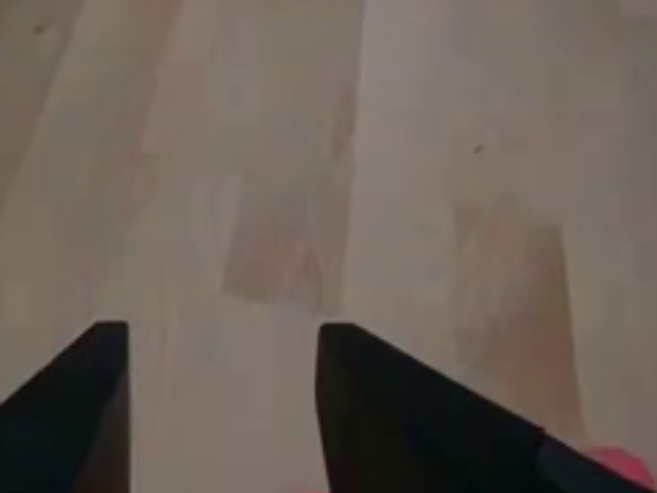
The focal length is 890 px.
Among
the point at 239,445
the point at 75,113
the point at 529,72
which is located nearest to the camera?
the point at 239,445

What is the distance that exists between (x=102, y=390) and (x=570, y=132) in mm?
364

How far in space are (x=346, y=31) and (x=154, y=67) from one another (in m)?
0.097

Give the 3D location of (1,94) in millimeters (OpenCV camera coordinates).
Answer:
(-136, -63, 351)

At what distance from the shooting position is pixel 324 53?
1.350 feet

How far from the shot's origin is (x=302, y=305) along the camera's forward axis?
327mm

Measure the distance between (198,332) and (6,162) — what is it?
0.339 ft

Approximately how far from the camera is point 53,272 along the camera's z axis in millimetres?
308

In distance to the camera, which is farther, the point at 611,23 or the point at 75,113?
the point at 611,23

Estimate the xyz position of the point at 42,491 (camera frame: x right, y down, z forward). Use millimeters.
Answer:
(-21, 18, 63)

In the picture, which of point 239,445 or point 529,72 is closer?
point 239,445

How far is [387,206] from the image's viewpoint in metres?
0.366

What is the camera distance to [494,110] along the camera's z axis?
41.6 cm

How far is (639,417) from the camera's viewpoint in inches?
13.27

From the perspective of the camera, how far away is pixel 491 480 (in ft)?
0.237

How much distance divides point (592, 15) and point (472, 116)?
113mm

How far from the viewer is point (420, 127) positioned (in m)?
0.398

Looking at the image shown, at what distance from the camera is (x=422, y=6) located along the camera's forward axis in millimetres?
450

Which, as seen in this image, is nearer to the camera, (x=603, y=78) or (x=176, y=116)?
(x=176, y=116)

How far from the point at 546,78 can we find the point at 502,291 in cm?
13.1

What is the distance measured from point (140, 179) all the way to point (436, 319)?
0.404ft

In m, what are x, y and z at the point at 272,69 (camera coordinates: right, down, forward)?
(-0.026, -0.079, 0.397)

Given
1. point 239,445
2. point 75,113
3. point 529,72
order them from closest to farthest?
1. point 239,445
2. point 75,113
3. point 529,72
